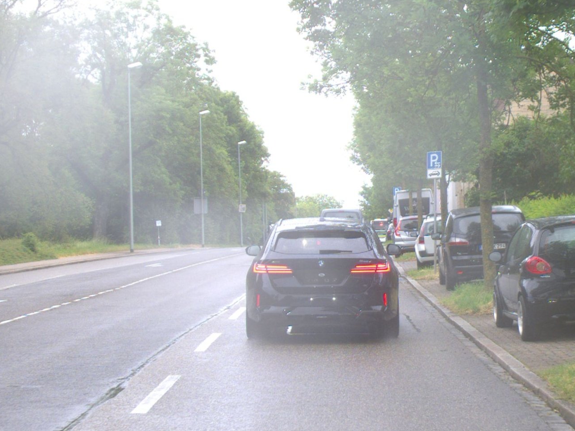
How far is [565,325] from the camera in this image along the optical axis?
58.7 feet

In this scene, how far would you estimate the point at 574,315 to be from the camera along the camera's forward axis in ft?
57.9

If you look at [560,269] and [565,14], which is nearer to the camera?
[565,14]

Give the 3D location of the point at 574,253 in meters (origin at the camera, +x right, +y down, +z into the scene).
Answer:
(3.32, 0.44, 17.58)

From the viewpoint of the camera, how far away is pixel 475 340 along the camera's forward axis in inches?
743

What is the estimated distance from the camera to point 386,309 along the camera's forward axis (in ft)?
58.0

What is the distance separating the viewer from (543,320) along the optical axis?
1766 centimetres

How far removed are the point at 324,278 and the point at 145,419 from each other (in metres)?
6.30

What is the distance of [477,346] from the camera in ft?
59.7

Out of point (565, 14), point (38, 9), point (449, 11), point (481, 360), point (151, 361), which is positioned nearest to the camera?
point (565, 14)

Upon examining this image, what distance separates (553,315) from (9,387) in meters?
6.76

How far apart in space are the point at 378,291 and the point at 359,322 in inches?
16.6

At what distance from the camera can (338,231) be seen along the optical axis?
17.8 meters

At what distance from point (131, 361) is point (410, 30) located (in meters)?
9.29

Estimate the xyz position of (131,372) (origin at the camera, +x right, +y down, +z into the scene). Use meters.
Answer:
(-1.57, 1.57, 15.42)

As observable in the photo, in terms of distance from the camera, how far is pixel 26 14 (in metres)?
79.0

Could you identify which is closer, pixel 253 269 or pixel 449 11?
pixel 253 269

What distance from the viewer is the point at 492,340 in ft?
59.3

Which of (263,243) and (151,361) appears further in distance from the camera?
(263,243)

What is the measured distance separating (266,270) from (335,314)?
0.95 metres

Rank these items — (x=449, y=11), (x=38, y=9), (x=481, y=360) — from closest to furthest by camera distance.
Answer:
(x=481, y=360), (x=449, y=11), (x=38, y=9)

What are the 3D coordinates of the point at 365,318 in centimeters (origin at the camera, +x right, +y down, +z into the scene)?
(90, 118, 1763)

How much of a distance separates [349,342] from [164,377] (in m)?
3.40
